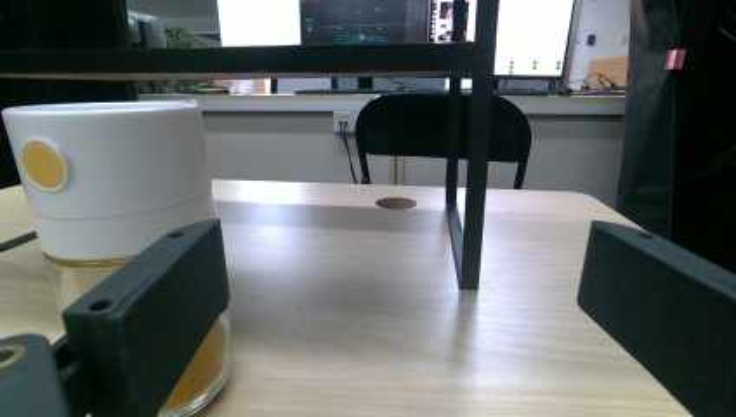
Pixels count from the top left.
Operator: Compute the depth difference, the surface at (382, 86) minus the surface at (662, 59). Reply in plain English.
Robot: Around 0.815 m deeper.
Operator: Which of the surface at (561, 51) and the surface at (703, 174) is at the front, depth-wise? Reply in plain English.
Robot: The surface at (703, 174) is closer.
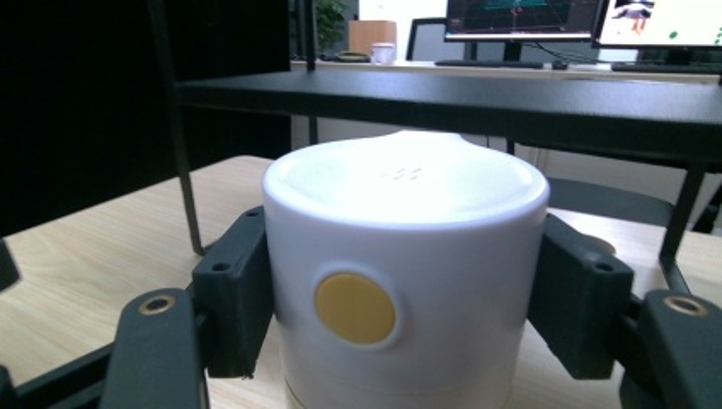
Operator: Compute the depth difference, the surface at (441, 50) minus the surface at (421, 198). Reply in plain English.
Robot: Around 2.140 m deeper.
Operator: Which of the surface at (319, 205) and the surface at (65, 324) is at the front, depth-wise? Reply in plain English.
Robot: The surface at (319, 205) is closer.
